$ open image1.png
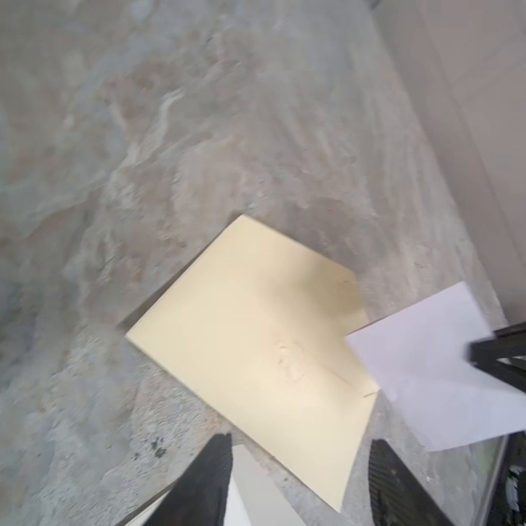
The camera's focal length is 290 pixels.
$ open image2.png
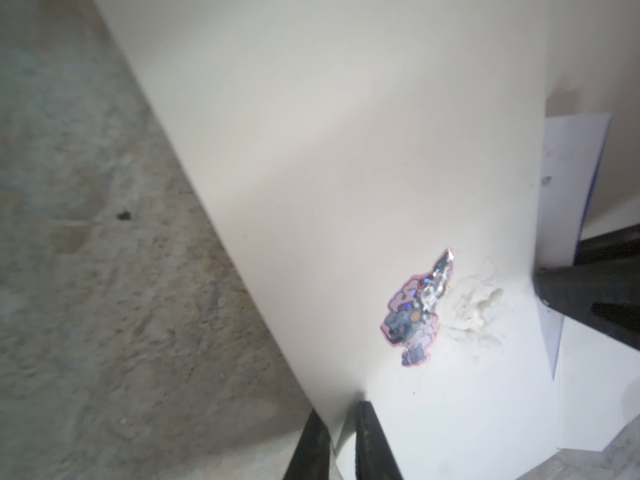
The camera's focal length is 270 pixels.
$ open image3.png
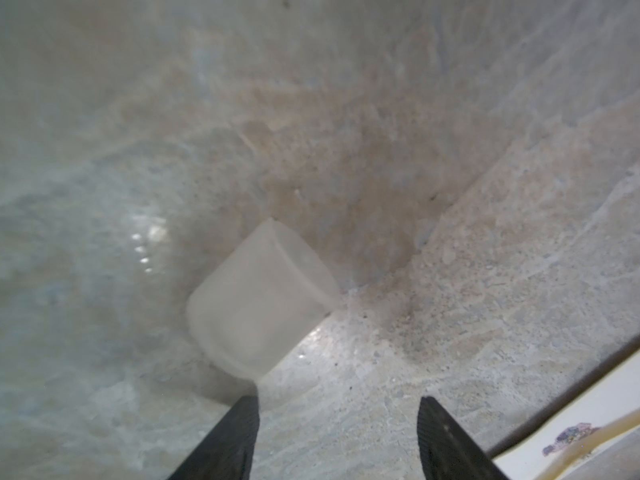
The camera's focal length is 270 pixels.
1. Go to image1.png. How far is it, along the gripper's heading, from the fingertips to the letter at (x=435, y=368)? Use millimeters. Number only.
97
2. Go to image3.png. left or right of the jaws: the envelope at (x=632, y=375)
right
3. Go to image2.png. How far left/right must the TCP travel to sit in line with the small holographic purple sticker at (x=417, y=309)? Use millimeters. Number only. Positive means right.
28
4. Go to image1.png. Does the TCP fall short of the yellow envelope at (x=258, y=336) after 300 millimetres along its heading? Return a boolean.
False
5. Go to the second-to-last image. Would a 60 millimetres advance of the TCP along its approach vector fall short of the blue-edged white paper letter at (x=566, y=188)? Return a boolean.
False
